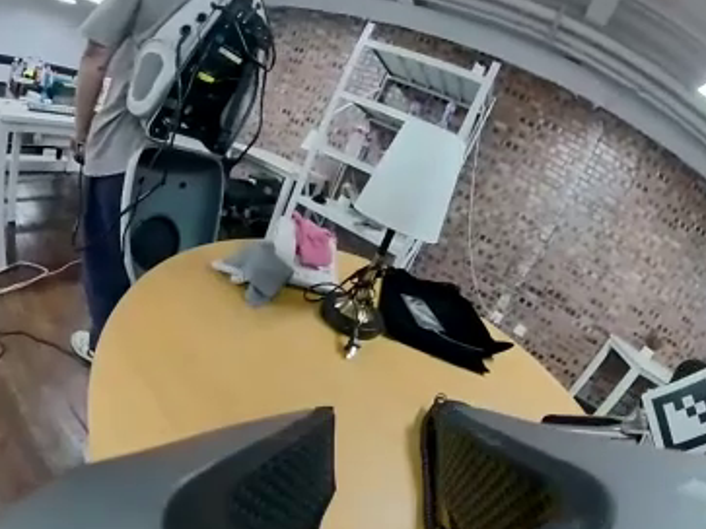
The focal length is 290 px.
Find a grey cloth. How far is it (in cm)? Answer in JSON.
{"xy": [257, 265], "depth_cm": 49.2}
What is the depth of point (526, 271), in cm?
250.2
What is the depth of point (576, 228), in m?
2.297
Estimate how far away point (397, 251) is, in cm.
209.9
